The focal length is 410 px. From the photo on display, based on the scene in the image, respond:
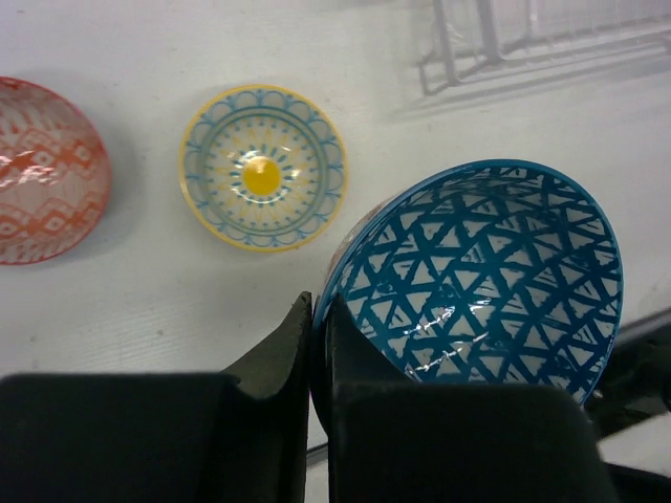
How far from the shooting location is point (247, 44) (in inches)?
13.36

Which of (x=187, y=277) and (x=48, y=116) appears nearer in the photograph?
(x=48, y=116)

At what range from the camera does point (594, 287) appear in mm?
162

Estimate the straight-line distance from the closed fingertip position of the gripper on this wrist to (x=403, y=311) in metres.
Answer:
0.050

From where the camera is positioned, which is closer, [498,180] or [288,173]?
[498,180]

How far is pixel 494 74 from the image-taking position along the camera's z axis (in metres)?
0.406

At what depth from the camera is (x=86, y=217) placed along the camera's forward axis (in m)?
0.293

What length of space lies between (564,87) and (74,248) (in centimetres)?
49.3

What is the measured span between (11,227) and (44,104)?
0.092 m

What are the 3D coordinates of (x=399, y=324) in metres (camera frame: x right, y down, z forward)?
(0.026, 0.031, 0.183)

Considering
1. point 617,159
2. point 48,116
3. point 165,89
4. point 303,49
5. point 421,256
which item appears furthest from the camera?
point 617,159

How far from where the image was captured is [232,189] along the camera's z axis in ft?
1.103

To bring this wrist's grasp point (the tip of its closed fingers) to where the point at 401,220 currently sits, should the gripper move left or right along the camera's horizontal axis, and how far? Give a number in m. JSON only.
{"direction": "right", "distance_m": 0.033}

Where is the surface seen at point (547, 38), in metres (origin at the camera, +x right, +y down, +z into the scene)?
(0.213, -0.224, 0.418)

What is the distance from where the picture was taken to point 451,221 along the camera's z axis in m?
0.176

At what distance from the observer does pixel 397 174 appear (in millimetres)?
388

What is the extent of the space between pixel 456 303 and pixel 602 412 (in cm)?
43.5

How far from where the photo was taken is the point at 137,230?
1.082 feet

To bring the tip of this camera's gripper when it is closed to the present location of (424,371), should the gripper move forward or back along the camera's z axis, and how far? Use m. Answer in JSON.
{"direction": "forward", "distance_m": 0.035}

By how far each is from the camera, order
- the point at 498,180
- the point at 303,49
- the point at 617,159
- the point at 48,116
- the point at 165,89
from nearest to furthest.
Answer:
the point at 498,180 → the point at 48,116 → the point at 165,89 → the point at 303,49 → the point at 617,159

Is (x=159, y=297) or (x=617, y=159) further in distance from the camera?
(x=617, y=159)

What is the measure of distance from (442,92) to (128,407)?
0.410 meters

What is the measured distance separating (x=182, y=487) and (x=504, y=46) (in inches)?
18.43

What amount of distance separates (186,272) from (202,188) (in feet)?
0.261

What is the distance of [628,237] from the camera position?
476mm

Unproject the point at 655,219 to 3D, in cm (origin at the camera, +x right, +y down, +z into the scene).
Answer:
(37.7, -4.2, 48.5)

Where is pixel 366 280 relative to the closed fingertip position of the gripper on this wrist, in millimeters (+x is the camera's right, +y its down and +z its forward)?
(18, -14, 23)
